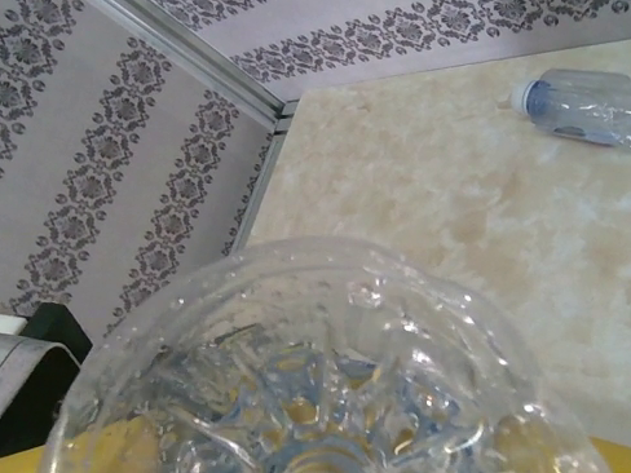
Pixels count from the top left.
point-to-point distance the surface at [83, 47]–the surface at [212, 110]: 204mm
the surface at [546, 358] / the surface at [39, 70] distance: 655mm
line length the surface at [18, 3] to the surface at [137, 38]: 147mm
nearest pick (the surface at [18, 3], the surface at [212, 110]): the surface at [18, 3]
